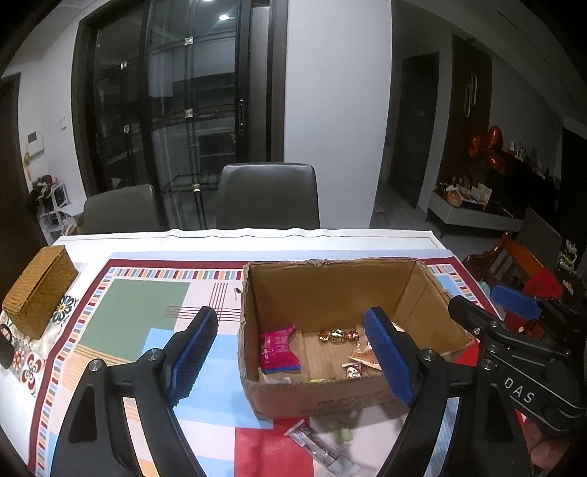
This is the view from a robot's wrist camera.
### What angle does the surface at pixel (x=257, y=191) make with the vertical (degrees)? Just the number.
26

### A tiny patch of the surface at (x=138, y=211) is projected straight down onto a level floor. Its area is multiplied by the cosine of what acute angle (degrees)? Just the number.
61

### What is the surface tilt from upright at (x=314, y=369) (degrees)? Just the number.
88

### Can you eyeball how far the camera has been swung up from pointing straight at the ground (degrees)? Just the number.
58

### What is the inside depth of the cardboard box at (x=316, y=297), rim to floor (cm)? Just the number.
14.4

